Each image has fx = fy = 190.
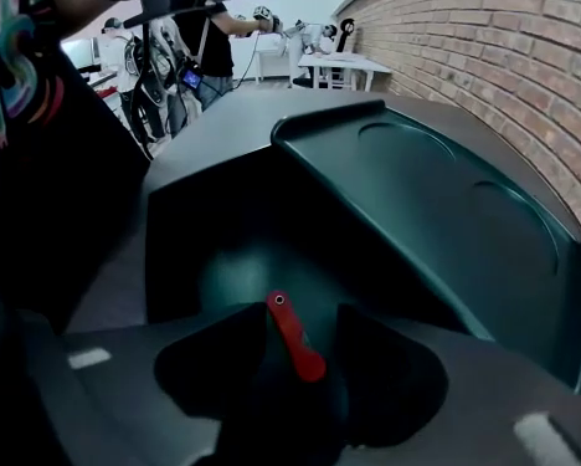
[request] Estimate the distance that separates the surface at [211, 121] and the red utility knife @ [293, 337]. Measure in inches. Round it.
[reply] 16
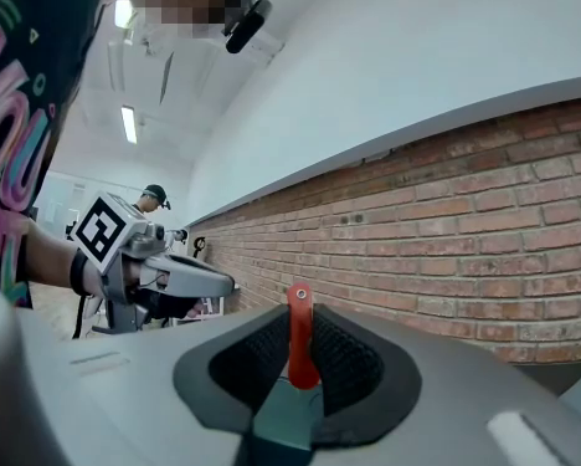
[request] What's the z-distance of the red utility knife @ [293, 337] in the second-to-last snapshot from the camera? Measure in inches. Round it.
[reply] 4
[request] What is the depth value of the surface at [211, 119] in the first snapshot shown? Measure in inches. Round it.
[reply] 14
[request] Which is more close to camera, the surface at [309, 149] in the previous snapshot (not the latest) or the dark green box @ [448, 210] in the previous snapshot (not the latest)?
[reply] dark green box @ [448, 210] in the previous snapshot (not the latest)
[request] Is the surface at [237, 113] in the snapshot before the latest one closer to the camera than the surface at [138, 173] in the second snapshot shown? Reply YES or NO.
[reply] YES
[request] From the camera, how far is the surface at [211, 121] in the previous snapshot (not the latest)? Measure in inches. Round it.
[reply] 14
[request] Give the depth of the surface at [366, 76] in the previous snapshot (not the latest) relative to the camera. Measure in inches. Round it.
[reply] 36
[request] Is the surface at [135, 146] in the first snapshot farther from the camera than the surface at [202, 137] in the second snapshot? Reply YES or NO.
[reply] NO
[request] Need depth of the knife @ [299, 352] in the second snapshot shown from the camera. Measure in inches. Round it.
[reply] 4
